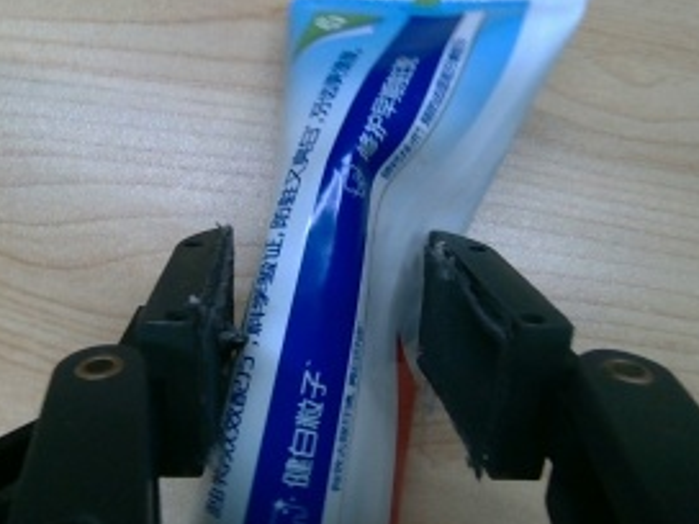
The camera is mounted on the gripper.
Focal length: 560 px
As far as I can tell, pixel column 525, row 188 is 13 centimetres from the camera.
Along the camera's viewing axis, pixel column 556, row 360 is 7 centimetres out.
Pixel column 610, row 52 has a depth from the camera of 14 centimetres.
Taking depth into account, pixel column 525, row 188 and pixel column 610, row 52 are 4 centimetres apart.
The estimated depth of pixel column 479, row 350 from the camera is 8 centimetres.
In camera coordinates, pixel column 384, row 93 has a depth of 10 centimetres.
